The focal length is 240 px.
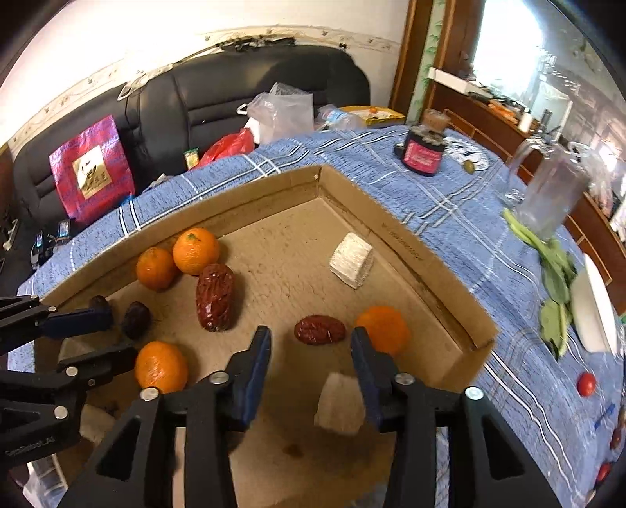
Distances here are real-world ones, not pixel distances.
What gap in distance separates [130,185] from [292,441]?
35.69 inches

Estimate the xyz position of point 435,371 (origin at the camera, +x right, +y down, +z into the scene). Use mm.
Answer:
(87, 70, 139)

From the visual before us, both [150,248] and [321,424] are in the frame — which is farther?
[150,248]

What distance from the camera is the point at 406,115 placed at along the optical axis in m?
1.12

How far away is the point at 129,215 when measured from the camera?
19.0 cm

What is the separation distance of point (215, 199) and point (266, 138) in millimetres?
542

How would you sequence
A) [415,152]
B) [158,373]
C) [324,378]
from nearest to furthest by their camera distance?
1. [158,373]
2. [324,378]
3. [415,152]

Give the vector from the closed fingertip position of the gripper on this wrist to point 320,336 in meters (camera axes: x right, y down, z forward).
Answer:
(0.005, 0.003, 0.010)

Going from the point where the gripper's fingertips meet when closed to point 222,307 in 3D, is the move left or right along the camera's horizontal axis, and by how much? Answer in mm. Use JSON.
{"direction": "left", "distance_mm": 53}

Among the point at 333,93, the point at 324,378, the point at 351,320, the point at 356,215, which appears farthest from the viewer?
the point at 333,93

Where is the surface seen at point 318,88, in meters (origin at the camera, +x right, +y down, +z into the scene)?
(0.042, -0.806, 0.846)

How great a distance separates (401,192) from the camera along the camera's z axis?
0.820ft

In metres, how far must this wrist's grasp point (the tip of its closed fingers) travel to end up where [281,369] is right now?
0.03

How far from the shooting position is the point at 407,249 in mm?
165

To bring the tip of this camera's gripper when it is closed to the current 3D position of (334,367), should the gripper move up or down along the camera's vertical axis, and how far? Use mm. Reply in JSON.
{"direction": "down", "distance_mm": 24}

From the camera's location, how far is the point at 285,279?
0.17m

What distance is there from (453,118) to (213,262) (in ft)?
3.64

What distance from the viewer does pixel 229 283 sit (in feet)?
0.47

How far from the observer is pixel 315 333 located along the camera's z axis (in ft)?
0.46

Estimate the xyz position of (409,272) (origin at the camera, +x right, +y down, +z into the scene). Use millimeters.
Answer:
(76, 3, 172)

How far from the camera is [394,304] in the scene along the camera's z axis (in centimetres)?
16.7

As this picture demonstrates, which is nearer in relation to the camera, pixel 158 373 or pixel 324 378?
pixel 158 373

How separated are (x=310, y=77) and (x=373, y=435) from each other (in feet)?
3.82

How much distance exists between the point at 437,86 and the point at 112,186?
1.39 metres

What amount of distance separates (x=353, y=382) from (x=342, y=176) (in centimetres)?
15.9

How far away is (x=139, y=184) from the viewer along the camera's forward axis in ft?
2.33

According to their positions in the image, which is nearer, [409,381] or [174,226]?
[409,381]
